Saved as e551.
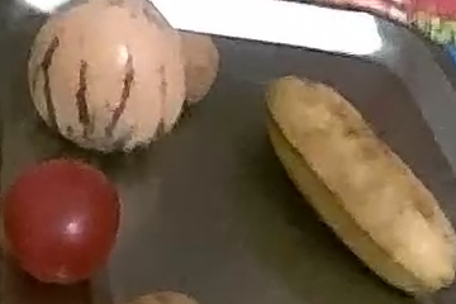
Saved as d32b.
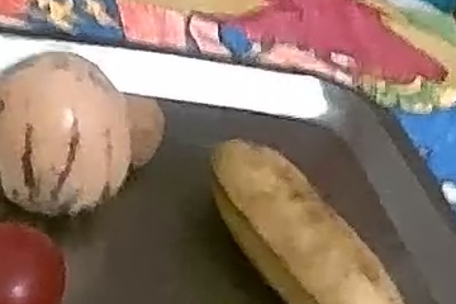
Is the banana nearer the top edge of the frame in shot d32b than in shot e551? No.
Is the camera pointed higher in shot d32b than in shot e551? Yes.
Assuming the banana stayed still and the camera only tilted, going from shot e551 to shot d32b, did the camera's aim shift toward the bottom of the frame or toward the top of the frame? Toward the top of the frame.
